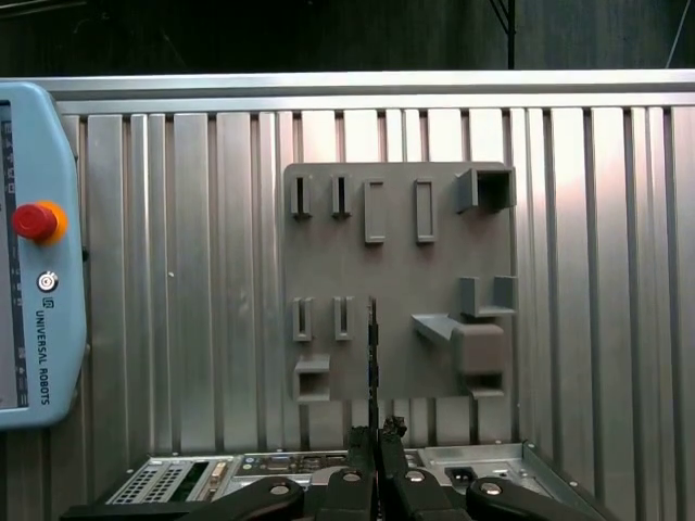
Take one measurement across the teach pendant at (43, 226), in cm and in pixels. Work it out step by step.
True size ≈ 28.6 cm
Endpoints: (43, 89), (43, 426)
Size in pixels = 426 - 89 = 337 px
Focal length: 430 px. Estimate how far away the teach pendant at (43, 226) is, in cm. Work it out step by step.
Depth = focal length · true size / size in pixels = 430 · 28.6 / 337 = 36.5 cm
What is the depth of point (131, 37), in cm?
119.9
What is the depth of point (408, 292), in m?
0.39
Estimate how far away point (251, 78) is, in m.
0.40
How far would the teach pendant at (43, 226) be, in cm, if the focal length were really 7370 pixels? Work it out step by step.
Depth = focal length · true size / size in pixels = 7370 · 28.6 / 337 = 625.5 cm
